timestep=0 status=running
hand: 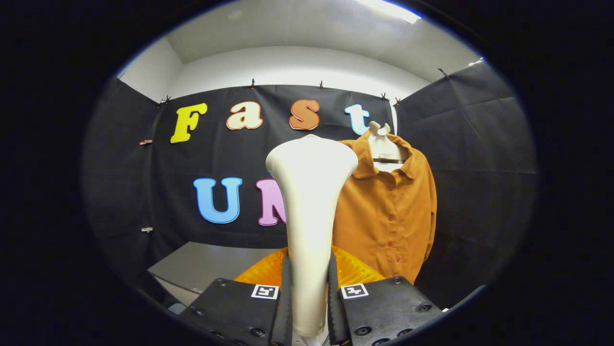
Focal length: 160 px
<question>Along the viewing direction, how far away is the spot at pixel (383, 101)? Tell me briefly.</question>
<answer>I'd say 1.064 m.</answer>
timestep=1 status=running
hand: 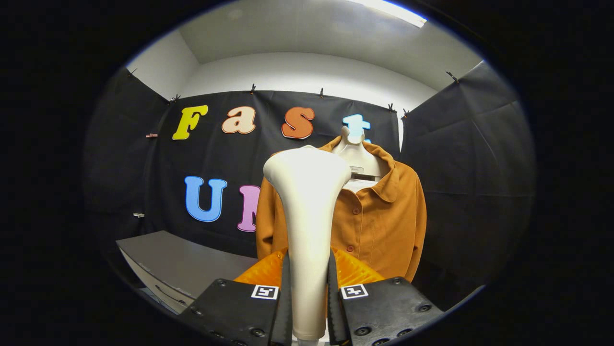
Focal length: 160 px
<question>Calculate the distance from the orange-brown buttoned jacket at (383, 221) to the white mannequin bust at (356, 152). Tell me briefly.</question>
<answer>approx 0.200 m</answer>
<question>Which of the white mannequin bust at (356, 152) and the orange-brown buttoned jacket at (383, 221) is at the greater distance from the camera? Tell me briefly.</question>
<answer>That's the white mannequin bust.</answer>
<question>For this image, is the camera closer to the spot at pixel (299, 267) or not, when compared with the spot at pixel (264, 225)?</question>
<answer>Yes.</answer>
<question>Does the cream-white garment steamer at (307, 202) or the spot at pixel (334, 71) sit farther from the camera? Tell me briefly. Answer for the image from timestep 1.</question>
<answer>The spot at pixel (334, 71) is further away.</answer>
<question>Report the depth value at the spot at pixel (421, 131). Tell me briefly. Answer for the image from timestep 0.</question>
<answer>About 0.808 m.</answer>
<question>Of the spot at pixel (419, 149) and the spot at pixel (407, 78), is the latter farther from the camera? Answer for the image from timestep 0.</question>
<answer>Yes.</answer>
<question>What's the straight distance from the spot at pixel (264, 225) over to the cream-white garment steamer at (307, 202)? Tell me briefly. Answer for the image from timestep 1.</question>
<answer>I get 0.239 m.</answer>
